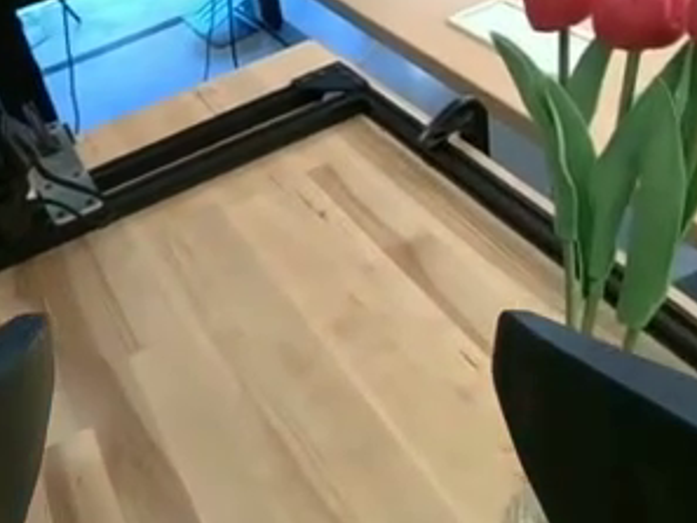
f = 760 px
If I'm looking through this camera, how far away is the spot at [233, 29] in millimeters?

2672 mm

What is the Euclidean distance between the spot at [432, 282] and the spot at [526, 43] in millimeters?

377 mm

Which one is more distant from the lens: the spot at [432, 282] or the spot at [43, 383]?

The spot at [432, 282]

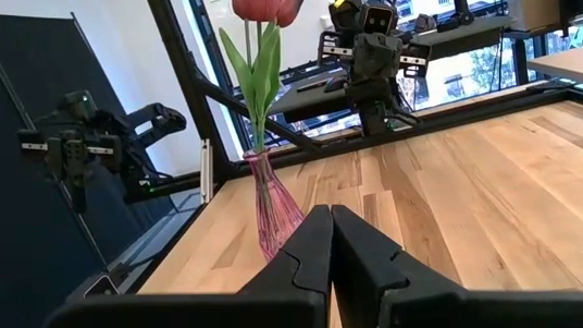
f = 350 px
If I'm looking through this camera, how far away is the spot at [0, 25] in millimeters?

2043 mm

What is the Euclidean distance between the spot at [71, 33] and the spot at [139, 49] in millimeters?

674 mm

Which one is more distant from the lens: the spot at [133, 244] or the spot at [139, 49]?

The spot at [139, 49]

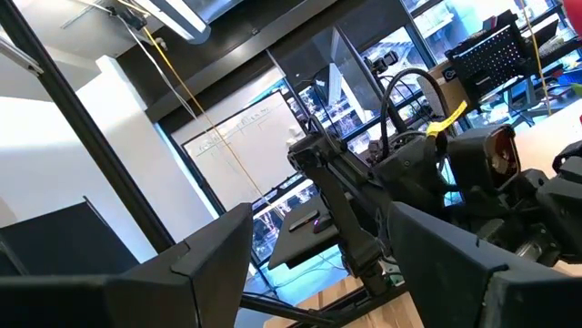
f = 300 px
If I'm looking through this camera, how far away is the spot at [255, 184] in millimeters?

3020 mm

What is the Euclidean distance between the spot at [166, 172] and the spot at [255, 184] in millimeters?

1019 mm

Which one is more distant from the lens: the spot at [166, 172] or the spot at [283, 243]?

The spot at [166, 172]

